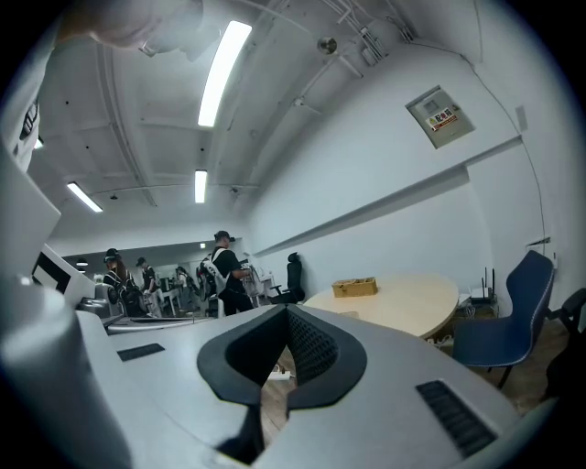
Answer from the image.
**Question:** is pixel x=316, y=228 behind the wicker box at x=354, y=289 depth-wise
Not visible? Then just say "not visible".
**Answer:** yes

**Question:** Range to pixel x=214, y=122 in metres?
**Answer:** 1.22 meters

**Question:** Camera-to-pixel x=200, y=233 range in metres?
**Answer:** 3.41 meters

